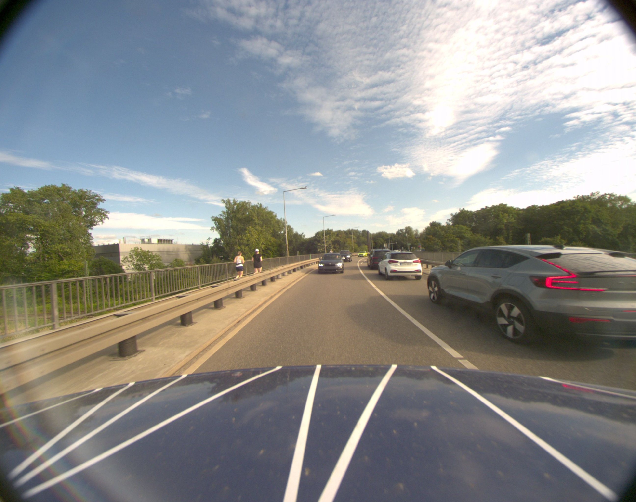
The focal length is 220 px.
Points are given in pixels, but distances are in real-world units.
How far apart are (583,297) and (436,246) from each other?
248ft

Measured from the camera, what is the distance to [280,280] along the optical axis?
12277 millimetres

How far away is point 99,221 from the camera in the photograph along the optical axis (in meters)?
79.4

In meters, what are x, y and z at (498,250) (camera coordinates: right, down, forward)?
(54.88, -1.01, 68.17)

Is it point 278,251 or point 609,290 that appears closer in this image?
point 609,290

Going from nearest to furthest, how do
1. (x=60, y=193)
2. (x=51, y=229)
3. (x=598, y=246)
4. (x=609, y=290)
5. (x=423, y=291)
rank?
(x=609, y=290)
(x=423, y=291)
(x=51, y=229)
(x=598, y=246)
(x=60, y=193)

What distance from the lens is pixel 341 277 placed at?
13911mm

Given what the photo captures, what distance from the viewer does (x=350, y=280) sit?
1265cm

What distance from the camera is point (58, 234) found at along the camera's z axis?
2381 inches

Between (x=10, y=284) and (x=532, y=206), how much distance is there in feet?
513

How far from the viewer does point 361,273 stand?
16.0 metres

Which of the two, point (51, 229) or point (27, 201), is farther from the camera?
point (27, 201)

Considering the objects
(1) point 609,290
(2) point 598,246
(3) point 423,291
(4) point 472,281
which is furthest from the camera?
(2) point 598,246

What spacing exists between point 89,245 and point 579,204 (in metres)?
157

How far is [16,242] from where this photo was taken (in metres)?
55.1

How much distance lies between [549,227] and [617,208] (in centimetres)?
2510

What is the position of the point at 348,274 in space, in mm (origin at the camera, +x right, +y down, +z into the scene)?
(2022, 1449, 15492)

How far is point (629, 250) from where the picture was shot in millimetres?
56458

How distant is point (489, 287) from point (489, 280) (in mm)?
148

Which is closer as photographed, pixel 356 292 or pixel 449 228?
pixel 356 292

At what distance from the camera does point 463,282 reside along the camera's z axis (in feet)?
15.9

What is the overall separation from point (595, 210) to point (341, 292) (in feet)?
332

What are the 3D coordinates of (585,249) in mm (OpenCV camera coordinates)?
(64824, -1022, 54324)
